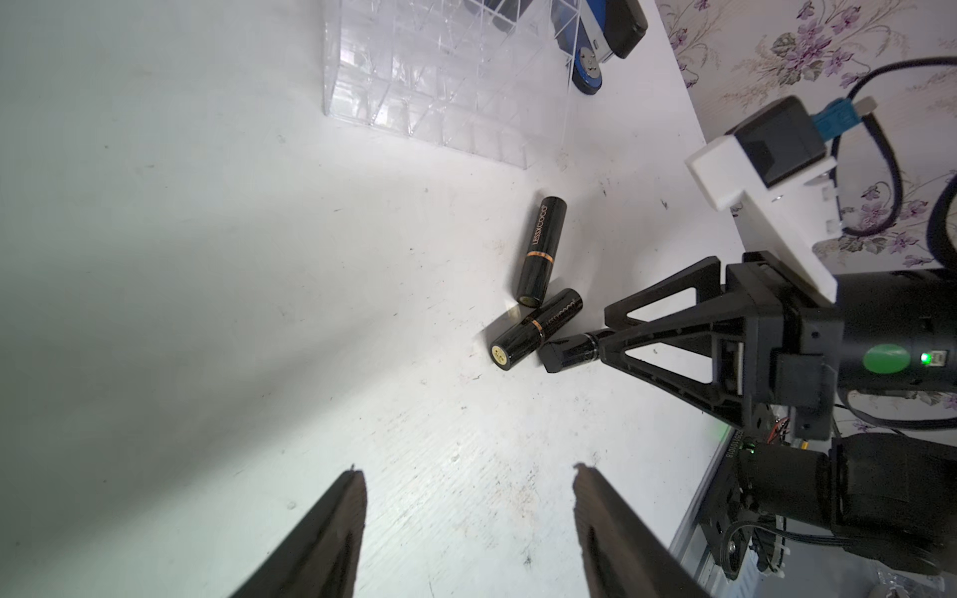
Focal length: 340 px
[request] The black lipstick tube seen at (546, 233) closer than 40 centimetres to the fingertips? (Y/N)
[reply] Y
